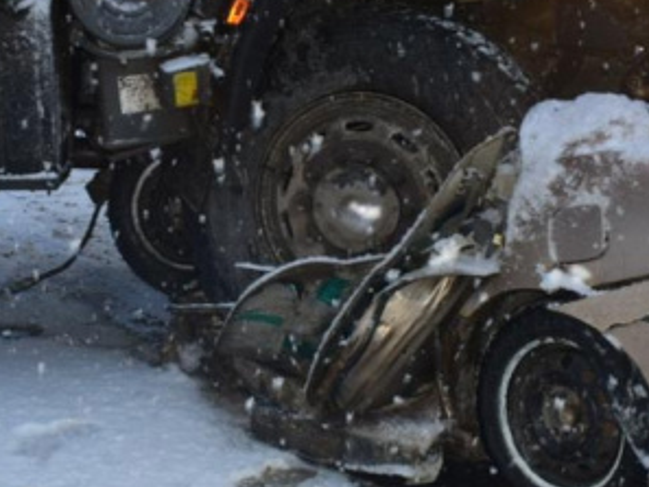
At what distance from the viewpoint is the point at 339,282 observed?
4.83 m

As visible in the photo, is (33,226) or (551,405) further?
(33,226)

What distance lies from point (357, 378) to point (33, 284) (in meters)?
2.67

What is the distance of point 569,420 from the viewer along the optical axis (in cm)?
410

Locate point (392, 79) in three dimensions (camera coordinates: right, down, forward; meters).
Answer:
(0.23, -0.55, 5.12)

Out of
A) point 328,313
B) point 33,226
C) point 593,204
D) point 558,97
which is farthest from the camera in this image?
point 33,226

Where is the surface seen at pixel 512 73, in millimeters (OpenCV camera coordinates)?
(622, -567, 5102)

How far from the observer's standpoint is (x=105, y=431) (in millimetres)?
4730

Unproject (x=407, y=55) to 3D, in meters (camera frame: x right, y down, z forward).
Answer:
(0.28, -0.63, 5.12)

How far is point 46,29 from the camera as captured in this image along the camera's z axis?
519cm

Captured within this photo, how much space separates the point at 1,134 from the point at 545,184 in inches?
81.4

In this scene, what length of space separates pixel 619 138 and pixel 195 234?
193 cm

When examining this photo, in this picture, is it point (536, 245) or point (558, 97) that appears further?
point (558, 97)

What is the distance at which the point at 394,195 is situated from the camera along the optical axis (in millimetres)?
5153

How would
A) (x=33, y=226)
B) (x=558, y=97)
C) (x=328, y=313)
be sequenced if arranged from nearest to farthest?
(x=328, y=313)
(x=558, y=97)
(x=33, y=226)

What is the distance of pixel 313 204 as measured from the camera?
5236mm

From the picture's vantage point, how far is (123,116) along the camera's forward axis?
522 centimetres

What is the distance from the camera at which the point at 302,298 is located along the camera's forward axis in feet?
15.9

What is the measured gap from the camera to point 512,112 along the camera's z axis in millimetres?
5068

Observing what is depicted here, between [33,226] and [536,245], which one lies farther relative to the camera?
[33,226]

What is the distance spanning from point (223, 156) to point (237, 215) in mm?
211

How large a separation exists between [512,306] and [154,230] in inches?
105

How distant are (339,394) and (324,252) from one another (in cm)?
90
